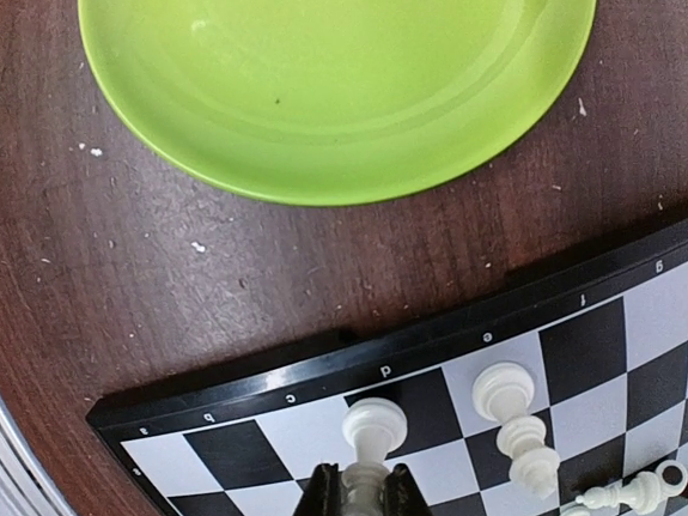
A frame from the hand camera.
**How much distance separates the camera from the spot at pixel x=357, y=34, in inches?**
4in

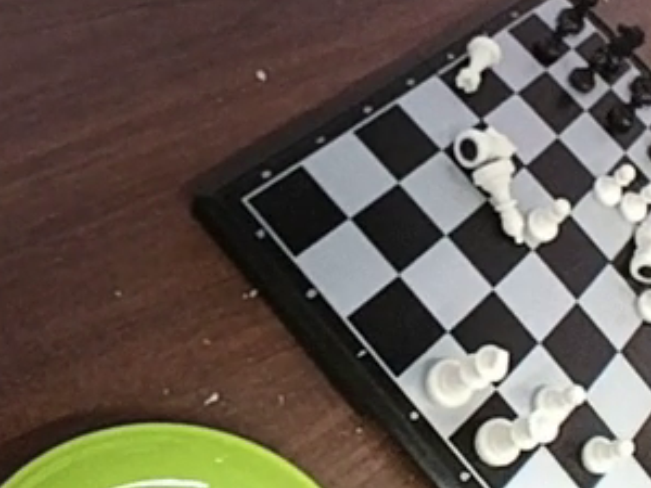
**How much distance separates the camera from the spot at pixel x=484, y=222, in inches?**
13in

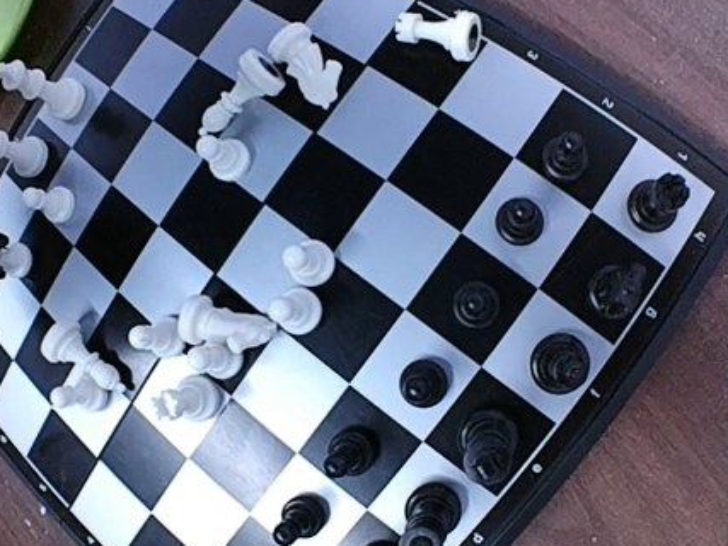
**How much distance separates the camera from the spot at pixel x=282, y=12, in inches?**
8in

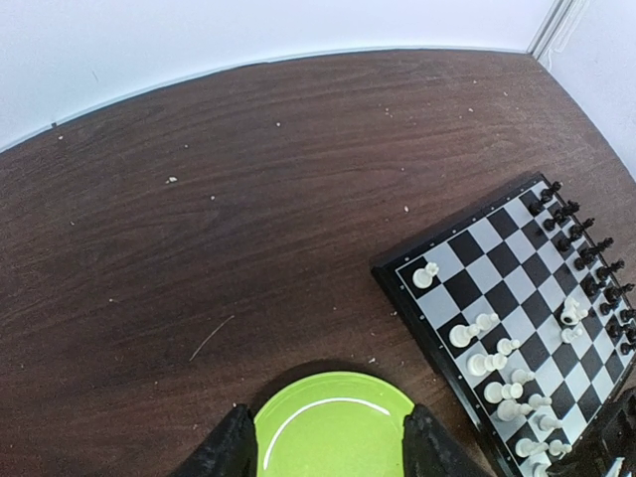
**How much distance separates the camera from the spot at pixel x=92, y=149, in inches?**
13in

